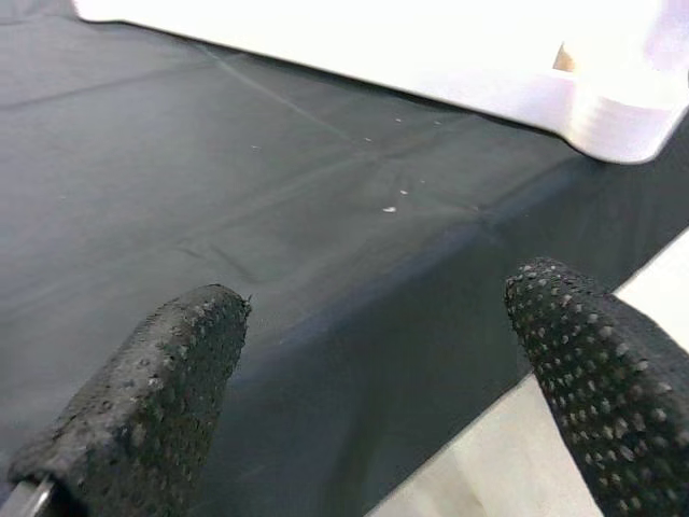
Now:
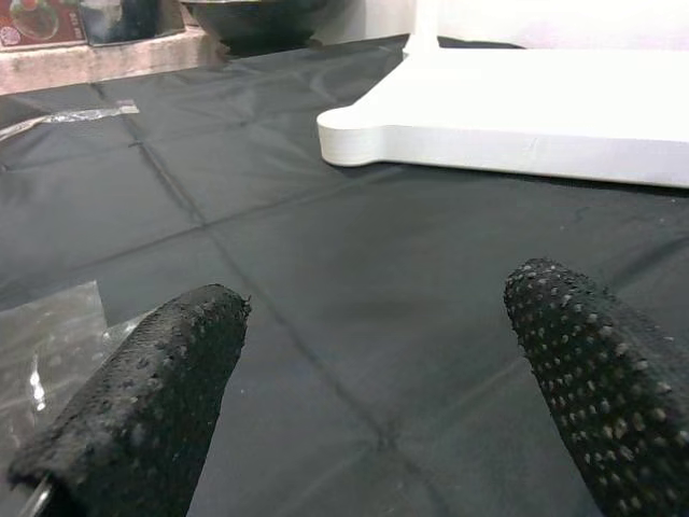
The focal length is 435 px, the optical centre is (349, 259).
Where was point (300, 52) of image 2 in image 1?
out of view
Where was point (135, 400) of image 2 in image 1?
on the gripper
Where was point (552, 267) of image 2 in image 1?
on the gripper
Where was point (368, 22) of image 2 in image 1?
out of view
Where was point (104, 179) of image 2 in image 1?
out of view
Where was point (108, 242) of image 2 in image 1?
out of view
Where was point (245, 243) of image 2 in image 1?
out of view
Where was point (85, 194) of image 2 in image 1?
out of view
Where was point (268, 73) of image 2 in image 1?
out of view
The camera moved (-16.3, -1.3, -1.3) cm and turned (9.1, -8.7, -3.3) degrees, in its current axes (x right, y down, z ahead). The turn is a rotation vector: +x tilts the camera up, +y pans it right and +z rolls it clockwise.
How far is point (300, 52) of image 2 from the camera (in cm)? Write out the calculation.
Match in image 1: out of view, so can't triangulate
Depth by eye ~ 77.5 cm
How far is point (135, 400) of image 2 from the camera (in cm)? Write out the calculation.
Match in image 1: it moves with the camera, so can't triangulate
Depth by eye ~ 5.8 cm
